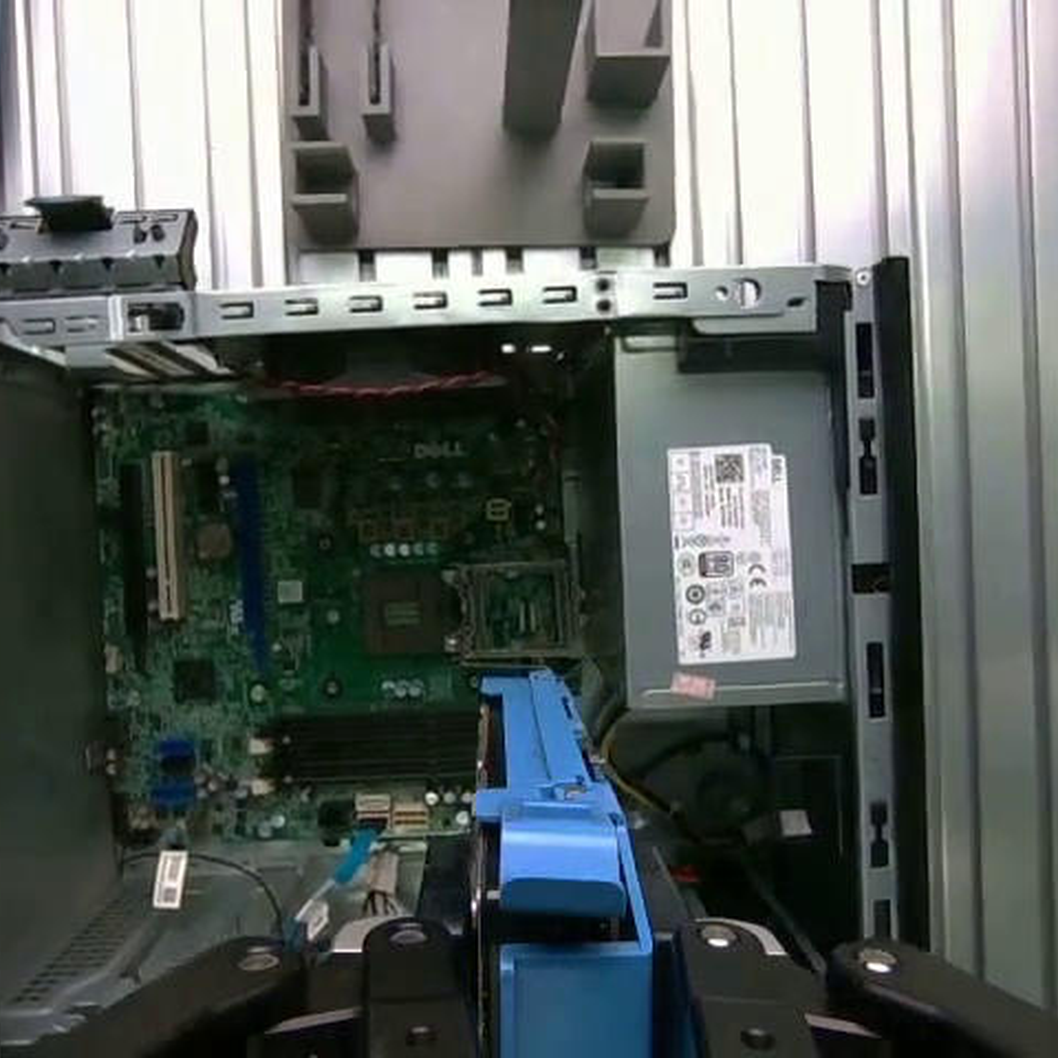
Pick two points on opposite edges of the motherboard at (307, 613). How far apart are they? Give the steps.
Physical span ≈ 24.5 cm
Edge pixels: (104, 613), (576, 613)
Span in the image = 576 − 104 = 472 px
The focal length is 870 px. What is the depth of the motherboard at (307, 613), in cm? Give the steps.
Distance = focal length × physical span / span in the image = 870 × 24.5 / 472 = 45.2 cm
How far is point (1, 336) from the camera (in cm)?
35.6
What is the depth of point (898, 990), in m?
0.100
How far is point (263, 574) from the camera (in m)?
0.452
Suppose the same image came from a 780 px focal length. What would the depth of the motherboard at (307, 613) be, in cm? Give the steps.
Distance = focal length × physical span / span in the image = 780 × 24.5 / 472 = 40.5 cm
